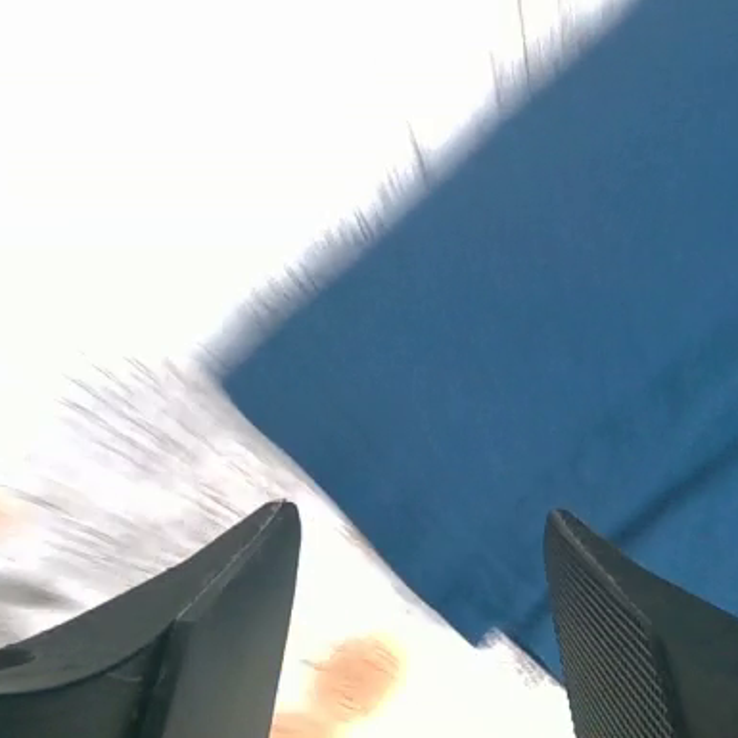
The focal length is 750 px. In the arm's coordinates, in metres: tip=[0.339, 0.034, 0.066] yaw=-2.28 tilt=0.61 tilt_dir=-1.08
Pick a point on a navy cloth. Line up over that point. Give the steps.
Navy cloth: at (719, 311)
Where the gripper would land: (361, 428)
Offset right in the picture ~ 0.106 m
Offset up in the picture ~ 0.029 m
Picture right, in the arm's axes = (cos(yaw), sin(yaw)) = (cos(-2.28), sin(-2.28)) = (-0.651, -0.759)
Picture up, in the arm's axes = (-sin(yaw), cos(yaw)) = (0.759, -0.651)
Move = offset right * picture right + offset up * picture up = 0.106 * (-0.651, -0.759) + 0.029 * (0.759, -0.651) = (-0.047, -0.099) m
Target = tip + move = (0.339, 0.034) + (-0.047, -0.099) = (0.292, -0.065) m
Length of the move = sqrt((-0.047)**2 + (-0.099)**2) = 0.110 m
Lined up already (within 0.02 m)? 0.110 >= 0.02, so no
